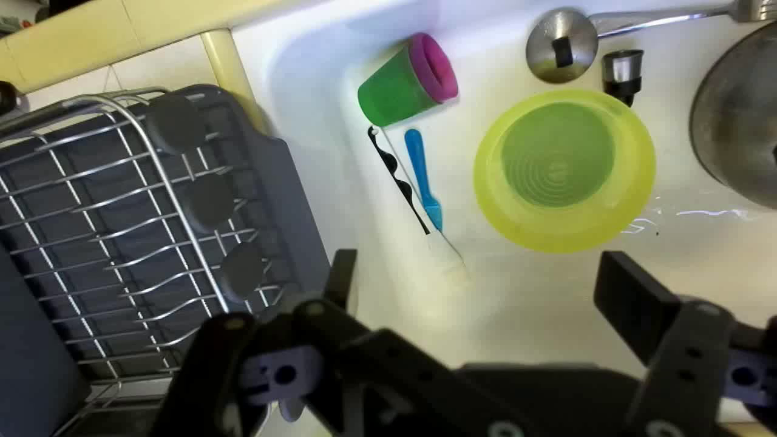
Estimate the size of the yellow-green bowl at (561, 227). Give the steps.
True size ≈ 19.1 cm
Opposite edges: (473, 171), (654, 171)
Size in pixels = 654 - 473 = 181 px
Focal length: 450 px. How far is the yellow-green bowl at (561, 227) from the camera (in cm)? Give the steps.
Depth = focal length * true size / size in pixels = 450 * 19.1 / 181 = 47.5 cm
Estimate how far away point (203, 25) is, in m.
0.411
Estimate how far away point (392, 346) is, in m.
0.093
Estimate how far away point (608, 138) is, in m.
0.485
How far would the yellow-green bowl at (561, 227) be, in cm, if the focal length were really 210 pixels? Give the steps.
Depth = focal length * true size / size in pixels = 210 * 19.1 / 181 = 22.2 cm
